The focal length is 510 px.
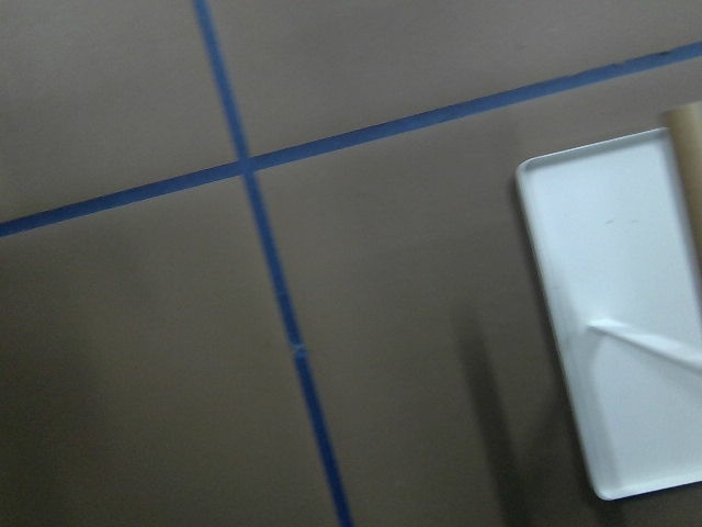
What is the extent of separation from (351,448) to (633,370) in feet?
0.670

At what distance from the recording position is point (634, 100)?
34.9 cm

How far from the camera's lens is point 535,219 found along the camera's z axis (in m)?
0.353

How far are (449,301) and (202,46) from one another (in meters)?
0.246

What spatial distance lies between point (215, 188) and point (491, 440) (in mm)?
263

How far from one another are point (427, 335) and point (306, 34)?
225 mm

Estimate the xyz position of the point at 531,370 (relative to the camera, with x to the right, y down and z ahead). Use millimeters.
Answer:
(126, 73, 357)

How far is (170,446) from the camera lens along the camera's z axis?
0.364m

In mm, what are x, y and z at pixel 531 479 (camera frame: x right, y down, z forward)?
(127, 150, 360)

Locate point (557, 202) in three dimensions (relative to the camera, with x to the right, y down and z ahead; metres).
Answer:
(0.142, -0.044, 0.351)

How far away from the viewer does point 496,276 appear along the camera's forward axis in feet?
1.166

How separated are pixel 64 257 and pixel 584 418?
383 mm

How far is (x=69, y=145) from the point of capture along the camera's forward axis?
35.8 centimetres

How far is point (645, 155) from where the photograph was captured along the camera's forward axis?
1.146 ft

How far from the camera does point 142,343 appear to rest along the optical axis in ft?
1.186

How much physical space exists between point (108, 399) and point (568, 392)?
0.326 metres

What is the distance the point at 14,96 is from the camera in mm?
358

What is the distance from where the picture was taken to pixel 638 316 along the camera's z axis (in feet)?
1.158
